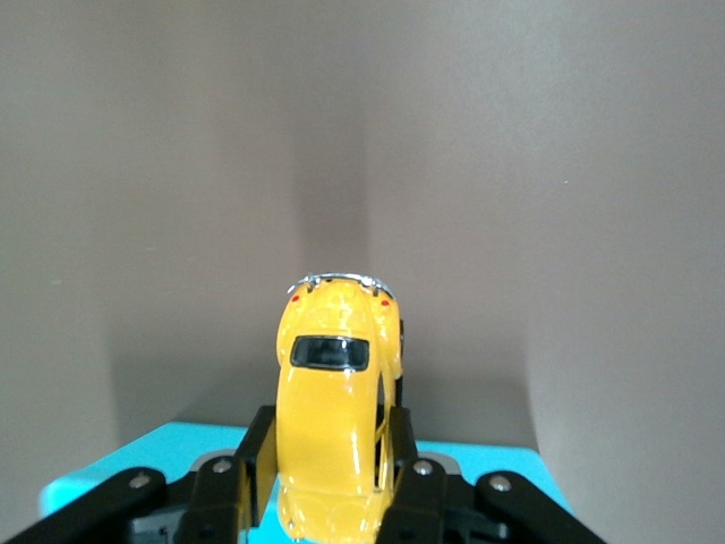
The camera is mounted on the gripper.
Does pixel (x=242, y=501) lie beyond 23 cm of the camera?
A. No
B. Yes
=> A
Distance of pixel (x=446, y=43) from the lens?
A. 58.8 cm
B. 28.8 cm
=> B
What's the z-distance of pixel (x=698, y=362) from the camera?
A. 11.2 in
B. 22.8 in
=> A
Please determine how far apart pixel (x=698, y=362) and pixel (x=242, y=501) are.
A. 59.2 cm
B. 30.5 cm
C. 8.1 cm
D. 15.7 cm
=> B
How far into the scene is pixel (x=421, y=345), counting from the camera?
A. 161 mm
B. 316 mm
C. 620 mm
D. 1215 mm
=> B
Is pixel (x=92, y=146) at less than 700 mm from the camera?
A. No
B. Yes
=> B
